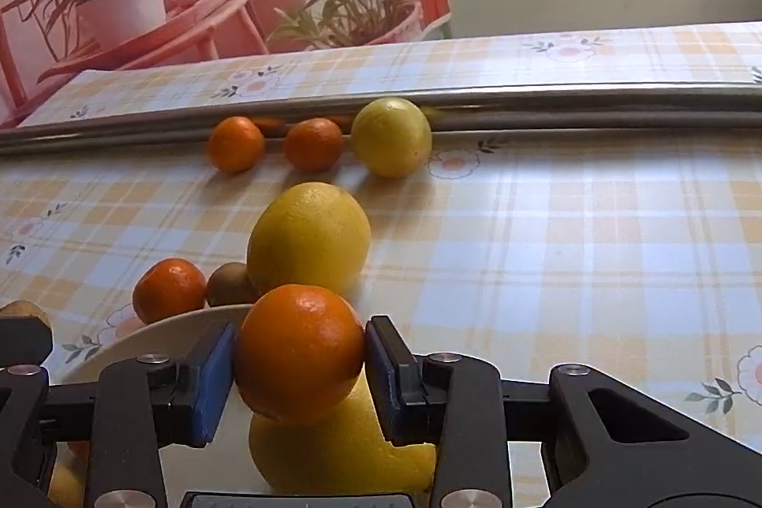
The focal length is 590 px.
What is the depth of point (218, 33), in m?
0.93
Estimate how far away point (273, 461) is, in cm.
17.3
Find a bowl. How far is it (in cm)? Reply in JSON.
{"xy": [223, 466], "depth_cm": 21.8}
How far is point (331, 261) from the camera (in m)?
0.26
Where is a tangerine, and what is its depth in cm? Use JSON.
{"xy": [297, 345], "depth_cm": 12.3}
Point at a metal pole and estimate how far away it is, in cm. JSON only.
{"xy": [547, 107], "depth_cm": 32.7}
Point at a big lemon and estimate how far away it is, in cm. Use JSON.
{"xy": [341, 452], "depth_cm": 16.1}
